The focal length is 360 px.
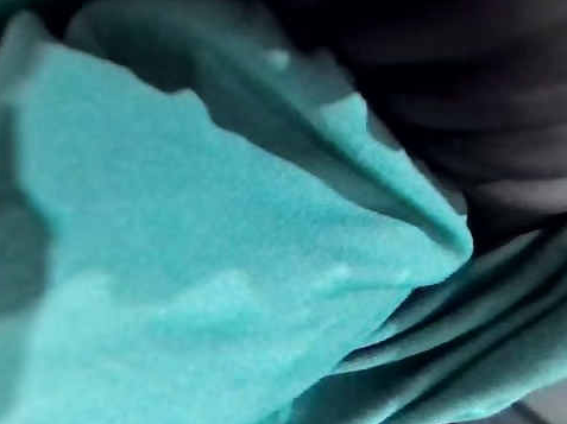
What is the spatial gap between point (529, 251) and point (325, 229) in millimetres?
44

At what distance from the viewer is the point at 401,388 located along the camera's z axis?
0.08 m

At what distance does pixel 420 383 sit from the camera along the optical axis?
0.07 meters

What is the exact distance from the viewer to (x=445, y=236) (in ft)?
0.21

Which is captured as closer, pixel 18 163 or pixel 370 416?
pixel 18 163

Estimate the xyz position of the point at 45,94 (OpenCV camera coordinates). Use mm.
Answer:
(-30, -15, 49)

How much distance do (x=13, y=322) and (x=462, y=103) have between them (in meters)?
0.08

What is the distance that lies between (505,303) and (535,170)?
0.03 metres

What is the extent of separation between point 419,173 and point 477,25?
0.03 metres

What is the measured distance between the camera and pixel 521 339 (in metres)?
0.07

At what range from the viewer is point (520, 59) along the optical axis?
5.3 centimetres

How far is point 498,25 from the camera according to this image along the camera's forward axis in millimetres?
58

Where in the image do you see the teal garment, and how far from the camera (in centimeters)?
[169, 278], 6.0 centimeters

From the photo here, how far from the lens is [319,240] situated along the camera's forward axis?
0.198 feet

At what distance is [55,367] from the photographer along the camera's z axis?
57 millimetres

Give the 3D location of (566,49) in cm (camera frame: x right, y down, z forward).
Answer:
(4.1, -2.3, 4.8)
